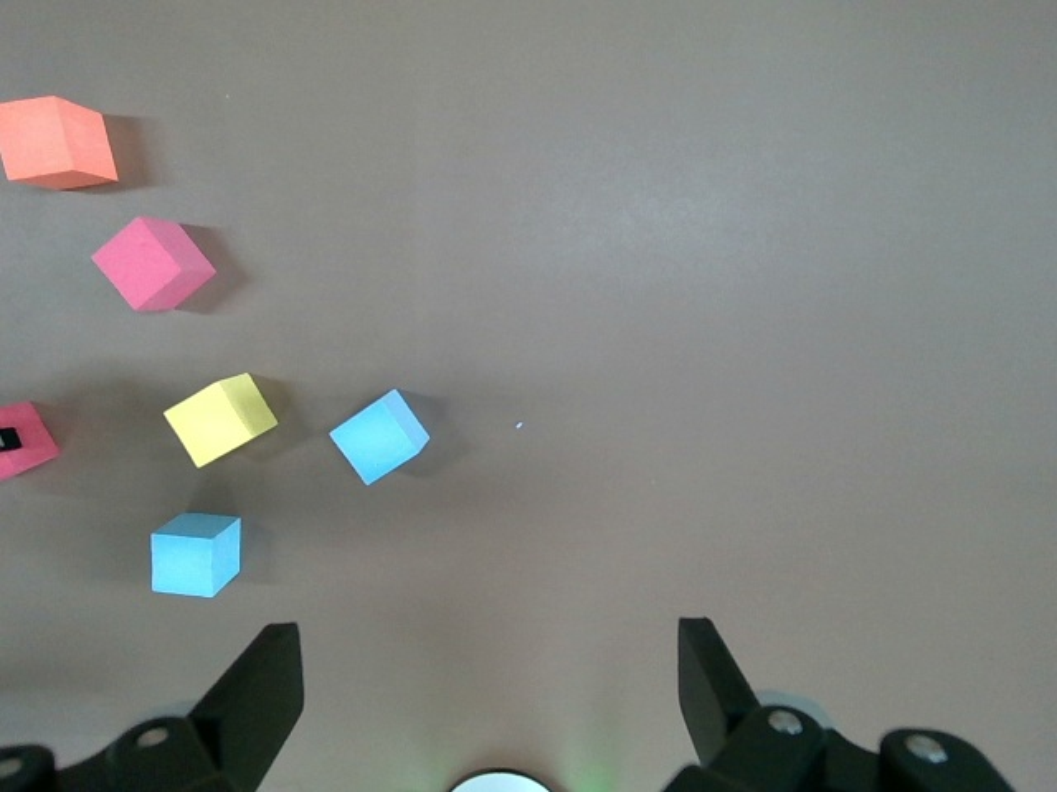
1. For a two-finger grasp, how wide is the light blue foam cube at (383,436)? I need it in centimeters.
about 7.3 centimeters
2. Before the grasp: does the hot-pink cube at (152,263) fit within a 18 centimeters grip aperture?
yes
